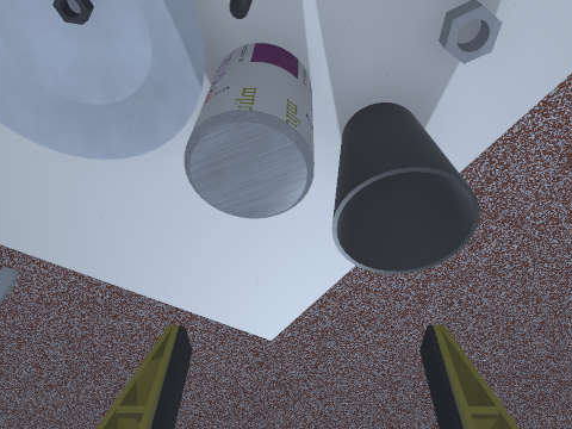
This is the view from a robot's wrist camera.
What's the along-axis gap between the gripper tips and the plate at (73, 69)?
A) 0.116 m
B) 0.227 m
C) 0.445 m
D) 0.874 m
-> B
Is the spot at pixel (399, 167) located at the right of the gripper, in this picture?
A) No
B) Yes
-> B
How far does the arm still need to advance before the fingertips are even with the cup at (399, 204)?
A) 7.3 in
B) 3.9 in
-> A
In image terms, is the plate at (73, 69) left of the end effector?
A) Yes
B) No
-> A
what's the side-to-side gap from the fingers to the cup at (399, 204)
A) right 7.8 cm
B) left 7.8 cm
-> A
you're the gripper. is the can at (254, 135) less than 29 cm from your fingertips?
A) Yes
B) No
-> A
